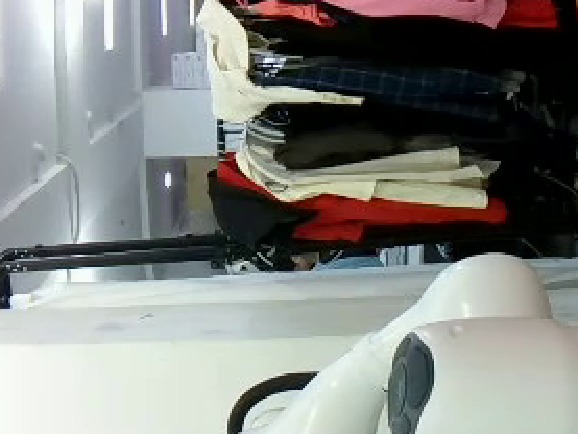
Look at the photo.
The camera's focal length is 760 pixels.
From the camera, how far is pixel column 495, row 11?
I'd estimate 1.79 m.
how far is pixel column 495, row 11 from pixel column 184, row 176 in real life
It comes to 5.11 m.
Pixel column 184, row 176 is how far from the camera?
6.69 m from the camera.
